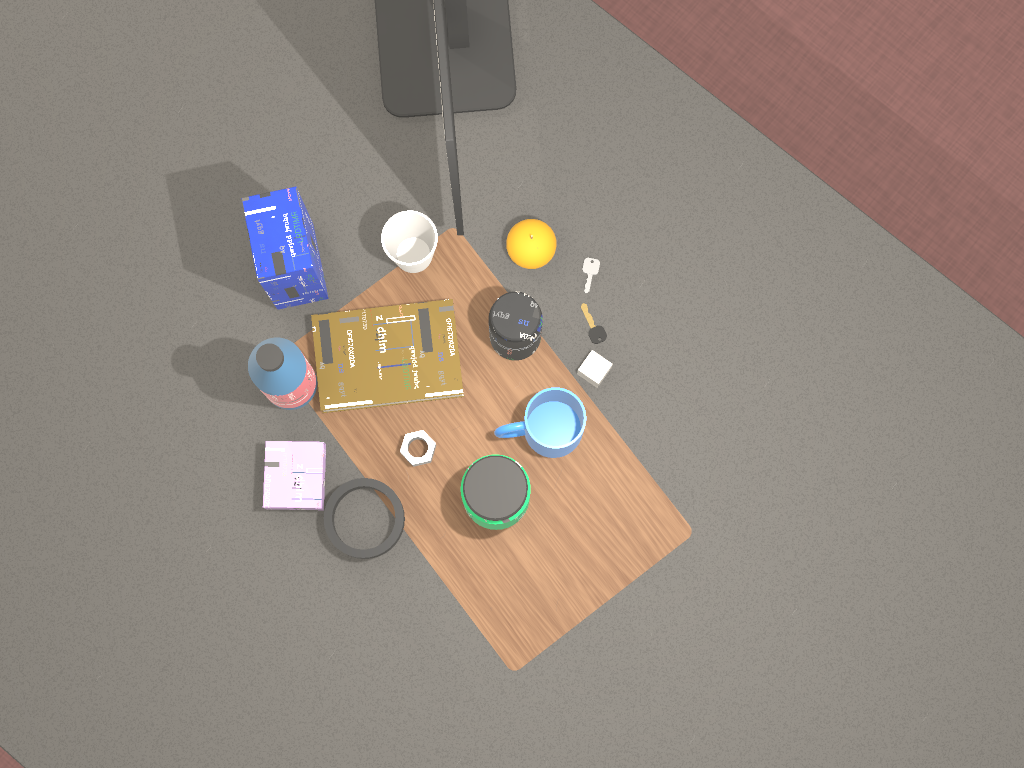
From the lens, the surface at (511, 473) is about 1.91 metres away.
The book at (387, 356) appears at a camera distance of 2.02 metres.
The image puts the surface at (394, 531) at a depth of 1.98 metres.
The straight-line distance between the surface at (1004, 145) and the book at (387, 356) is 1.47 metres.
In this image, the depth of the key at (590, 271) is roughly 2.05 metres.
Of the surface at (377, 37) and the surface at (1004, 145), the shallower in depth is the surface at (377, 37).
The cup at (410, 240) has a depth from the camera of 2.06 metres.
